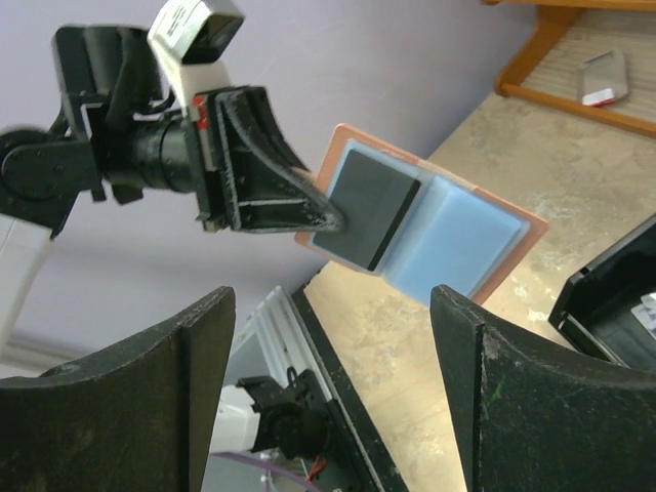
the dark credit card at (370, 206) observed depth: 28.8 cm
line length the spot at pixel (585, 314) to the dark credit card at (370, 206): 29.0 cm
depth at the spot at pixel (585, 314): 41.9 cm
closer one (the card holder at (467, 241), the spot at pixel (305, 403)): the card holder at (467, 241)
